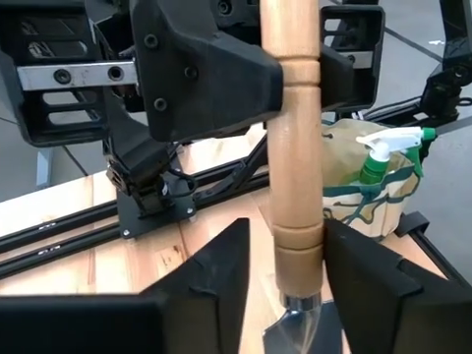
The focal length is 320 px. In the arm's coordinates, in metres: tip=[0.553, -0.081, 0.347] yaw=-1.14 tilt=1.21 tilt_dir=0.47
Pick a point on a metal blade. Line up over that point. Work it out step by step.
Metal blade: pixel (293, 325)
Spot straight below the gripper: (288, 235)
Error right in the picture ≈ -0.001 m
Error up in the picture ≈ -0.021 m
Picture right, in the arm's axes = (cos(yaw), sin(yaw)) = (cos(-1.14), sin(-1.14)) = (0.418, -0.909)
Picture up, in the arm's axes = (-sin(yaw), cos(yaw)) = (0.909, 0.418)
Move = error right · picture right + error up · picture up = -0.001 · (0.418, -0.909) + (-0.021) · (0.909, 0.418) = (-0.020, -0.008) m
New position = tip + move = (0.553, -0.081) + (-0.020, -0.008) = (0.533, -0.089) m
Length of the move = √((-0.020)² + (-0.008)²) = 0.022 m
Already lined up (within 0.02 m)? 0.022 ≥ 0.02, so no
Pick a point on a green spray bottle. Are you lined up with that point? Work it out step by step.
Green spray bottle: pixel (386, 156)
Spot straight below the gripper: (288, 235)
Error right in the picture ≈ 0.140 m
Error up in the picture ≈ 0.274 m
Picture right, in the arm's axes = (cos(yaw), sin(yaw)) = (cos(-1.14), sin(-1.14)) = (0.418, -0.909)
Picture up, in the arm's axes = (-sin(yaw), cos(yaw)) = (0.909, 0.418)
Move = error right · picture right + error up · picture up = 0.140 · (0.418, -0.909) + 0.274 · (0.909, 0.418) = (0.308, -0.013) m
New position = tip + move = (0.553, -0.081) + (0.308, -0.013) = (0.861, -0.094) m
Length of the move = √(0.308² + (-0.013)²) = 0.308 m
Lined up (within 0.02 m)? 0.308 ≥ 0.02, so no
